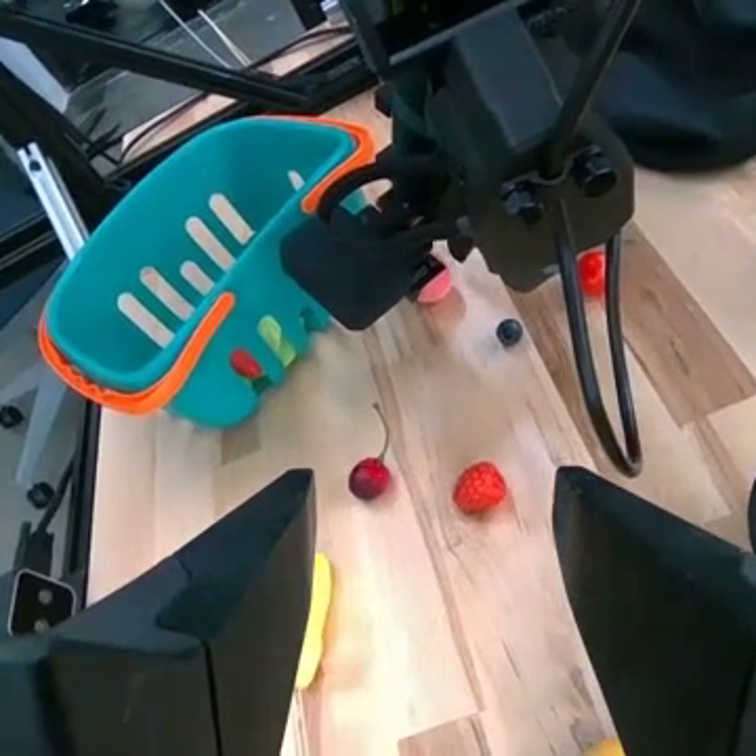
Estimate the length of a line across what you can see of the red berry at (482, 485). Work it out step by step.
Real size ≈ 2.8 cm
Edges: (453, 501), (502, 476)
Size in the image = √((502 − 453)² + (501 − 476)²) = 55 px
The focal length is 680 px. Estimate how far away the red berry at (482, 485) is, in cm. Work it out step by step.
Distance = focal length × real size ÷ size in the image = 680 × 2.8 ÷ 55 = 34.6 cm
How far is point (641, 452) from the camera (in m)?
0.331
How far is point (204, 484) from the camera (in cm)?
43.9
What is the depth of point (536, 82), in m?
0.235
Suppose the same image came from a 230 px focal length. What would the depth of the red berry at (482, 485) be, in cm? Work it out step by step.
Distance = focal length × real size ÷ size in the image = 230 × 2.8 ÷ 55 = 11.7 cm
